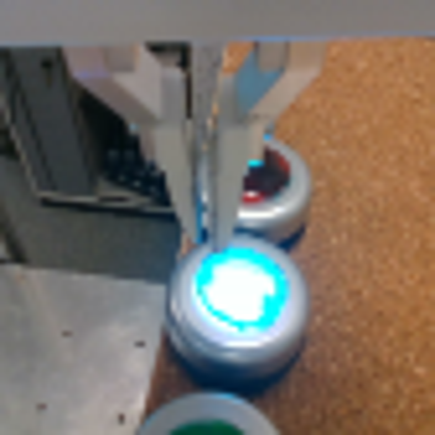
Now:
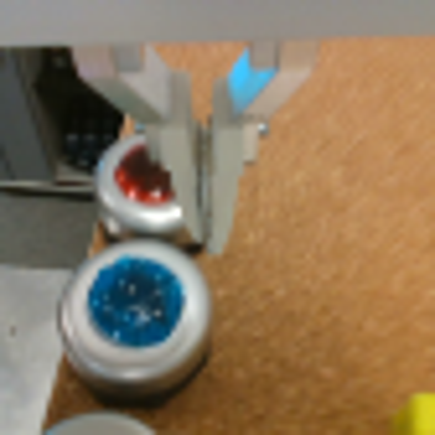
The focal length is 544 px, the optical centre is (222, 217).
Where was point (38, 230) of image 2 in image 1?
[77, 243]
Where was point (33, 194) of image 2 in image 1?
[73, 208]
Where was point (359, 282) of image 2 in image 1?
out of view
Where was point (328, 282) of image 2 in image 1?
[415, 284]
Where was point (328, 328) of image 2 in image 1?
[417, 329]
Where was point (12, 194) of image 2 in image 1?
[54, 207]
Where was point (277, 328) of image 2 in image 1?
[366, 327]
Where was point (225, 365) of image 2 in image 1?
[317, 359]
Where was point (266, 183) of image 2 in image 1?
[348, 189]
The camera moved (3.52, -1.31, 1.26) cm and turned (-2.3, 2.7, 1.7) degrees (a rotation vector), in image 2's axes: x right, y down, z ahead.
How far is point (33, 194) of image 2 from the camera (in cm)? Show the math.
Same point in image 1: (73, 208)
Lens distortion: small
Without the rotation = (73, 208) rotated by (2.3, -2.7, -1.7) degrees = (44, 191)
Parallax in x = 44 - 33 = 11 px
Pixels from centre = 44 - 222 = -178 px
Depth = (focal length * move right - pixels from centre * move ahead) / parallax = (544 * 3.52 - (-178) * 1.26) / 11 = (1914.88 - (-224.28)) / 11 = 2139.16 / 11 = 194.5 cm
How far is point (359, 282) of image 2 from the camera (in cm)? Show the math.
Same point in image 1: out of view, so can't triangulate
Depth by eye ≈ 29.6 cm
